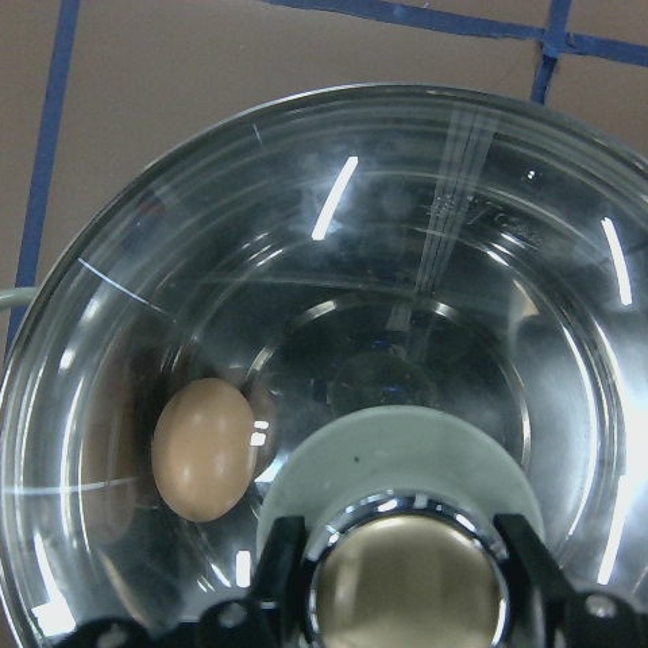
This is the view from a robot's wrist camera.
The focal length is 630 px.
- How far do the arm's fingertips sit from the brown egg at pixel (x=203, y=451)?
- 4.5in
